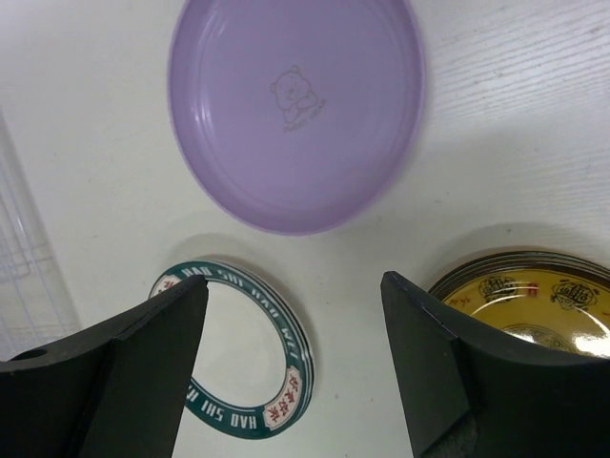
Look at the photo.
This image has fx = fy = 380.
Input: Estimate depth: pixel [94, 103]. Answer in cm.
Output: Roughly 37.1cm
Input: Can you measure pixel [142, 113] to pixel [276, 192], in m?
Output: Roughly 0.155m
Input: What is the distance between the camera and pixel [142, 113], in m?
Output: Roughly 0.347m
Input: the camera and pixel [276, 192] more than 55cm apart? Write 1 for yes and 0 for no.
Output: 0
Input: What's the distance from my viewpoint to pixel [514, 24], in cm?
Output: Roughly 21.2cm
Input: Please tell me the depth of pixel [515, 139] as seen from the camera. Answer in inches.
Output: Roughly 8.9in
